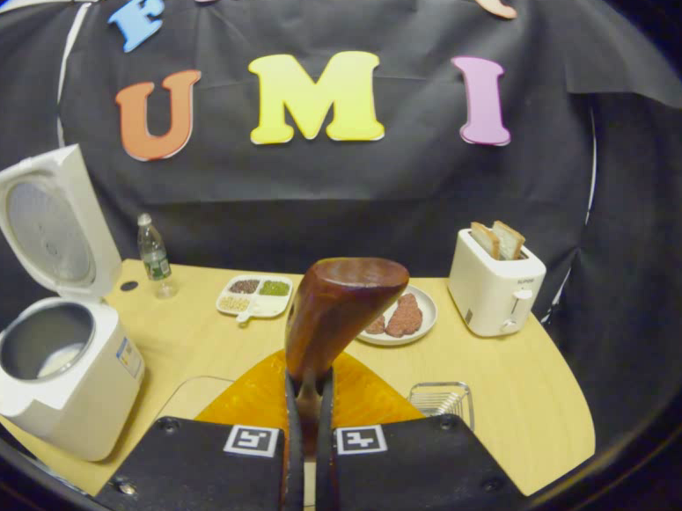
the wooden spoon at pixel (339, 308) camera distance	82 millimeters
measured depth of the toaster at pixel (495, 290)	432 millimeters
depth to pixel (252, 295)	607 millimeters
